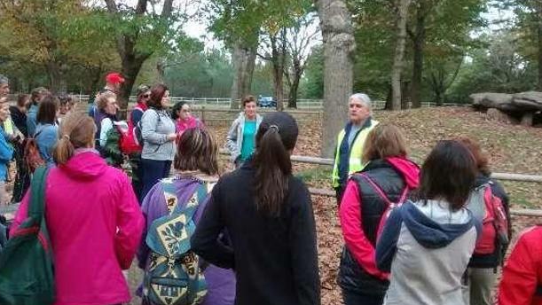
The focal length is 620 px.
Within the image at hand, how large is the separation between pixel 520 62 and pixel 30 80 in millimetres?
36251

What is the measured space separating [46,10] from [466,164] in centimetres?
1992

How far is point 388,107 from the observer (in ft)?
102

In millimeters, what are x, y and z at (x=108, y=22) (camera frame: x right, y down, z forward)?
(-3736, -2989, 14187)

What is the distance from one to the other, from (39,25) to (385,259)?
28.5 meters

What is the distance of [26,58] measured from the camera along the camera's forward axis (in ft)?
125

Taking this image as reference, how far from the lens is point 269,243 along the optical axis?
2.99m

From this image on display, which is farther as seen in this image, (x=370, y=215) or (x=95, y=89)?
(x=95, y=89)

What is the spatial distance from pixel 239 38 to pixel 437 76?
1206 inches

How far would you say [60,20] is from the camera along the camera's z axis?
15546 millimetres

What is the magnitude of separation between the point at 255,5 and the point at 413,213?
564 inches

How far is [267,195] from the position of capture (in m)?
2.90

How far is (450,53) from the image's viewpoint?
111 ft

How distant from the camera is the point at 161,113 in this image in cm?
792

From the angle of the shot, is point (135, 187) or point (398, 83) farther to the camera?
point (398, 83)

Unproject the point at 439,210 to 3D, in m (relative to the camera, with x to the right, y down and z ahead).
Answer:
(0.82, 0.29, 3.09)

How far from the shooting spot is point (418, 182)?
3.53m

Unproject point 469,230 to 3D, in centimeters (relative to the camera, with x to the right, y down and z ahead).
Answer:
(99, 39, 314)

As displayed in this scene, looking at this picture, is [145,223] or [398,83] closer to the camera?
[145,223]

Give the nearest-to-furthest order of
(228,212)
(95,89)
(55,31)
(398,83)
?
1. (228,212)
2. (55,31)
3. (398,83)
4. (95,89)

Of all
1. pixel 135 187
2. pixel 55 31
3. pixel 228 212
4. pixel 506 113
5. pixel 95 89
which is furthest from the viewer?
pixel 95 89

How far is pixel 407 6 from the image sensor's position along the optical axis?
1019 inches

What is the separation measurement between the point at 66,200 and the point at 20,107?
5797 mm
